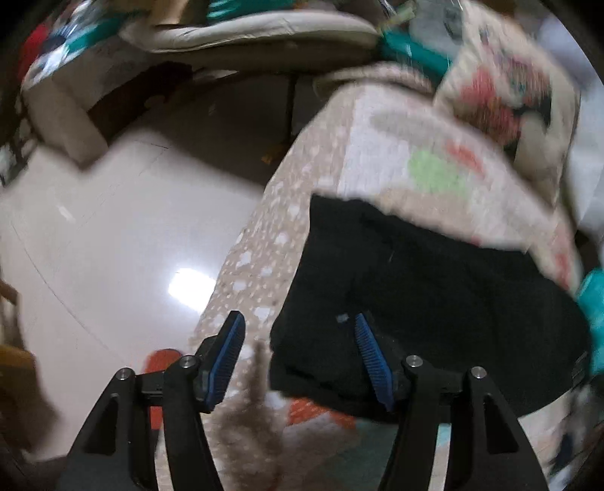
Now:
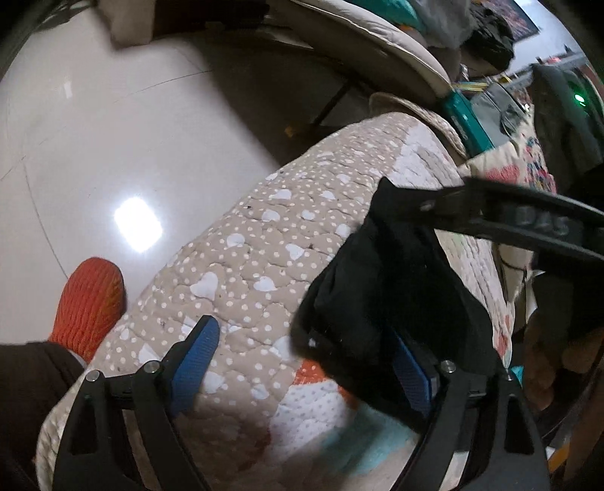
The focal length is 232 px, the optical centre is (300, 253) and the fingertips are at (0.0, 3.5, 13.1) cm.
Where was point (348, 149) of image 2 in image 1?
[296, 169]
